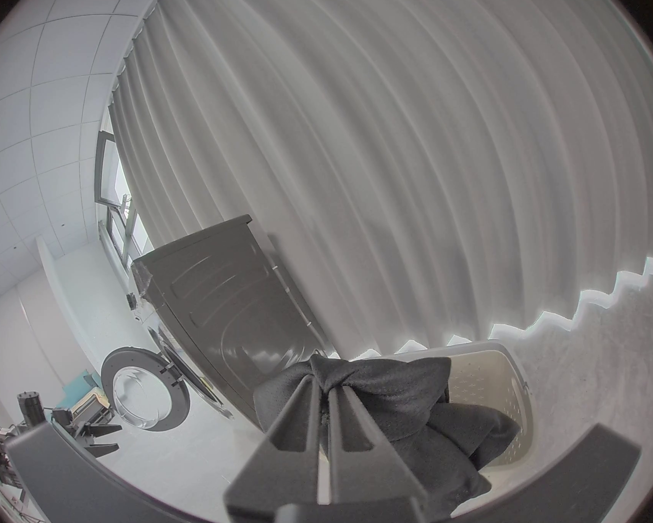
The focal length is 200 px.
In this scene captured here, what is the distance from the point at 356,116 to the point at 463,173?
13.97 inches

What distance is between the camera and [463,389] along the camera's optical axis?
37.2 cm

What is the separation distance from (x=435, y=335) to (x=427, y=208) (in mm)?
491

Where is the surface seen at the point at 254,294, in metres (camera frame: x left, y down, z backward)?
(0.224, 0.101, -0.587)

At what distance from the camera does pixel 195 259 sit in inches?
18.26

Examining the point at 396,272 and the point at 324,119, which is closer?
the point at 324,119

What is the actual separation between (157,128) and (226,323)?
125.4 centimetres

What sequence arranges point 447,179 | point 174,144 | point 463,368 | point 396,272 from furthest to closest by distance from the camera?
point 174,144 > point 396,272 > point 447,179 > point 463,368

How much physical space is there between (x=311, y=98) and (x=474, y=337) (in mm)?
1042

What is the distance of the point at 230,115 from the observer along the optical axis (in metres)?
0.691

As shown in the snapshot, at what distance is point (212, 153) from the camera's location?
78.0cm

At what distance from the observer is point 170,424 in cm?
59.6

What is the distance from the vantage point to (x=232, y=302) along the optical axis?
51.7 centimetres

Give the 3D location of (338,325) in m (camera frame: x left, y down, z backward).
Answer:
(-0.060, 0.299, -0.903)

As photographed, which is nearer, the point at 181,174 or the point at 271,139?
the point at 271,139

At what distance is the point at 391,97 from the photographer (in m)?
0.454

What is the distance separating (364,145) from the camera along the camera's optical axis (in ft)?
1.776

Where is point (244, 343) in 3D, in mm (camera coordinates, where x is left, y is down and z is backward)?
(228, 229, -504)

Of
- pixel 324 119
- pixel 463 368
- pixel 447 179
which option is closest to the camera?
pixel 463 368

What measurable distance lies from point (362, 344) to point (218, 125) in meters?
1.225

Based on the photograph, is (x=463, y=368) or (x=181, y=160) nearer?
(x=463, y=368)

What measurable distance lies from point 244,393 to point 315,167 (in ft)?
2.467

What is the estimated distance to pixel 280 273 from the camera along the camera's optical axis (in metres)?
0.710
